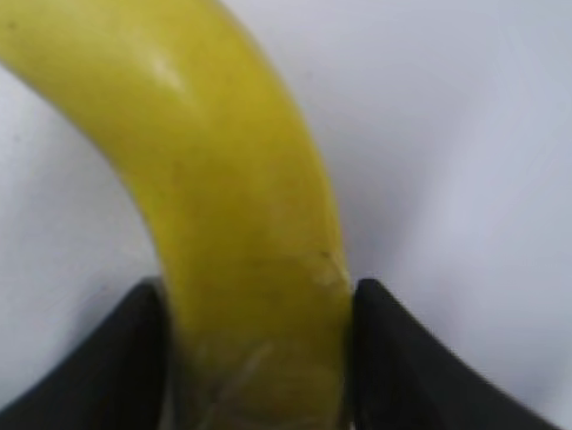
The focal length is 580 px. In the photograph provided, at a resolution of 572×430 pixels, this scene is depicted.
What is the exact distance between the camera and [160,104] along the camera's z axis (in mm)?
85

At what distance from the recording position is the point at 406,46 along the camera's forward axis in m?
0.116

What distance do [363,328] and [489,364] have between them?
5.2 centimetres

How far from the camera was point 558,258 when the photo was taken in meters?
0.137

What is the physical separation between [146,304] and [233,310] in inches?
0.80

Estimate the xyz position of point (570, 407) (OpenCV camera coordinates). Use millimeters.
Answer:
(70, 47, 147)

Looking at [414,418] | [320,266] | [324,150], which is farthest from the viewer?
[324,150]

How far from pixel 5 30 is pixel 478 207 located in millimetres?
98

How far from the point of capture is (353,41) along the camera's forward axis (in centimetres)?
11.3

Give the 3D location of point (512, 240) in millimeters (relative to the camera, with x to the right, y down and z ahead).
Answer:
(51, 6, 132)

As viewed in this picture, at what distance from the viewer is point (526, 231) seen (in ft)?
0.436

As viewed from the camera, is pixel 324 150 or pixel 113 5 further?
pixel 324 150

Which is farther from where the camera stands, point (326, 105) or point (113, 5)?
point (326, 105)

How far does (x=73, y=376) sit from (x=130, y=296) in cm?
2.8

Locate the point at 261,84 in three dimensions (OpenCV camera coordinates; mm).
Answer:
(-4, -20, 90)

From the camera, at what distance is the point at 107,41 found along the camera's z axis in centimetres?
8.3

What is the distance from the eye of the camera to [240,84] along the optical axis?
8.8 centimetres

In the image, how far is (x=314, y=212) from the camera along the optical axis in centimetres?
9.4

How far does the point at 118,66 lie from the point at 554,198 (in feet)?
0.327

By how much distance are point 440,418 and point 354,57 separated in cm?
6.9

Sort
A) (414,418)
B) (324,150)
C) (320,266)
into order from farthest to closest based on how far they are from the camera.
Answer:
1. (324,150)
2. (320,266)
3. (414,418)

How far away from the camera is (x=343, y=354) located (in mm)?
102
